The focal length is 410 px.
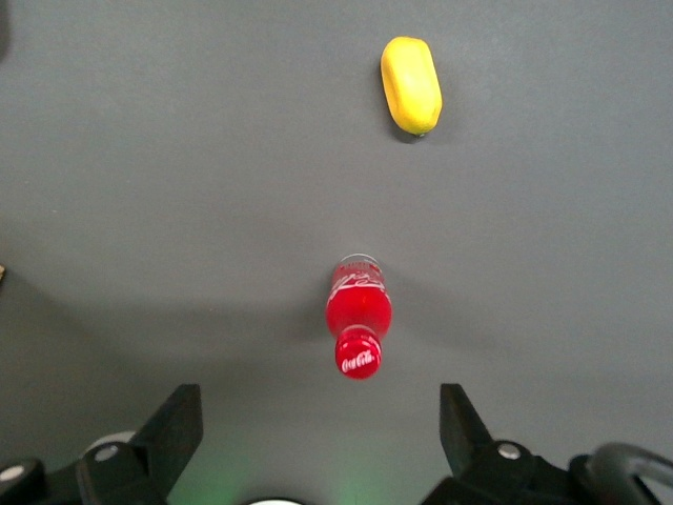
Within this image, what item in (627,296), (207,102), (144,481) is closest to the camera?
(144,481)

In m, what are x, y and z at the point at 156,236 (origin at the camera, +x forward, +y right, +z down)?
(0.419, -0.193, -0.017)

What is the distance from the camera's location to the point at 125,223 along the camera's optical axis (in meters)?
0.42

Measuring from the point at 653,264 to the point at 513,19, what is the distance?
28.4 cm

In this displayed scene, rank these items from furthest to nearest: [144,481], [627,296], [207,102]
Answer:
[627,296], [207,102], [144,481]

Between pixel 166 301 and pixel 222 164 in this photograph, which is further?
pixel 166 301

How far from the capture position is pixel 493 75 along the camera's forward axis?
0.38 meters

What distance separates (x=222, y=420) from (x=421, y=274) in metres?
0.28

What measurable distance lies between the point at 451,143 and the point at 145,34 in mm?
311

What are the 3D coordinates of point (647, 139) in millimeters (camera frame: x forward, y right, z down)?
(391, 297, -110)

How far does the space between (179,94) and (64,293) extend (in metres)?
0.25

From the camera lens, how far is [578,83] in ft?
1.25

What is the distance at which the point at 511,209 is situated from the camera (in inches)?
16.01

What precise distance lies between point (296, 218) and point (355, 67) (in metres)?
0.16

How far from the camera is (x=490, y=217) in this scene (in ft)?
1.34

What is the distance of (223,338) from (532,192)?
35.6cm

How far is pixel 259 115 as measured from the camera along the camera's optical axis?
15.49 inches

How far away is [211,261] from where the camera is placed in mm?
423

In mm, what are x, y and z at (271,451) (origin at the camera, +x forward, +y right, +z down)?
(467, -81, 231)

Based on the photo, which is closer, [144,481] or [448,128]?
[144,481]

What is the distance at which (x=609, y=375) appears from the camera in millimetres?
440

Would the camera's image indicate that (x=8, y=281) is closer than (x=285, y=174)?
No

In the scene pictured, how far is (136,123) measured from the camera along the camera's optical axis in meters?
0.40
